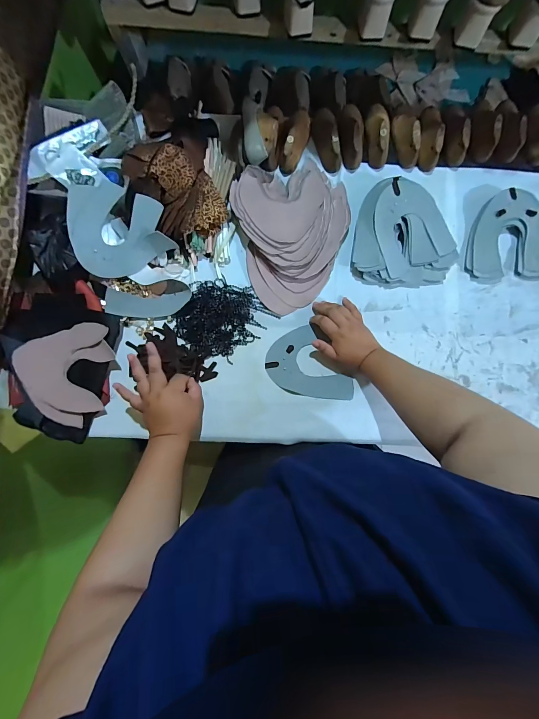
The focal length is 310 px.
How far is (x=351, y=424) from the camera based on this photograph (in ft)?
1.963

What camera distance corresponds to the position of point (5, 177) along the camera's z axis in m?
0.530

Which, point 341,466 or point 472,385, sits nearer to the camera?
point 341,466

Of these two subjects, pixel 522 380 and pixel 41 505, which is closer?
pixel 522 380

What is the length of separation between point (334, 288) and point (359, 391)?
209 mm

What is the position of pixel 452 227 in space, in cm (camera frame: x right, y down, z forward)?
(37.6, -27.1, 64.0)

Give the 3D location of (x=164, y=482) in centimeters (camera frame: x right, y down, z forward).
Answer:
(-15.2, 17.9, 45.5)

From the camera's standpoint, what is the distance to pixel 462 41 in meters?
0.557

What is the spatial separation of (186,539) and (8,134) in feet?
2.323

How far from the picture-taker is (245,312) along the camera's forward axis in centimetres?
62.2

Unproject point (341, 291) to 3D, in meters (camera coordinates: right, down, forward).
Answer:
(0.144, -0.137, 0.628)

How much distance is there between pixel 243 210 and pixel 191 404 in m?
0.380

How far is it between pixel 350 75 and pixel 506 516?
3.439ft

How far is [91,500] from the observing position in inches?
36.53

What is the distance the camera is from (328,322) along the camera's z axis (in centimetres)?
57.4

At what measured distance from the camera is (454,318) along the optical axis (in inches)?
24.83

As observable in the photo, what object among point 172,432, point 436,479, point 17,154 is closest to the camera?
point 436,479

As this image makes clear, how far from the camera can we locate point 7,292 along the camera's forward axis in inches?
22.85

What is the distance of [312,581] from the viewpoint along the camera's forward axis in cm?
21.9

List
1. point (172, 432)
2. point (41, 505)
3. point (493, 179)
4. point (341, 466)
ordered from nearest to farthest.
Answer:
point (341, 466)
point (172, 432)
point (493, 179)
point (41, 505)

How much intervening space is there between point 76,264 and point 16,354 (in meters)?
0.194

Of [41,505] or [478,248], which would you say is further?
[41,505]

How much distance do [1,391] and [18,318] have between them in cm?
14.1
